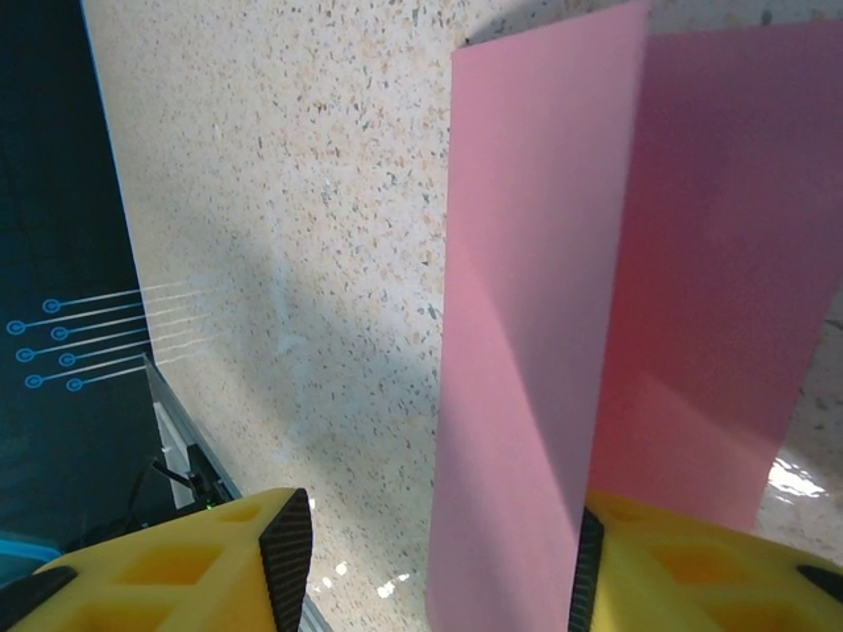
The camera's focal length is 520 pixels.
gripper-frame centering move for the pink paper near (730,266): 5.5cm right; 4.0cm up.
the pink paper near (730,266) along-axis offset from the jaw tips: 2.1cm.
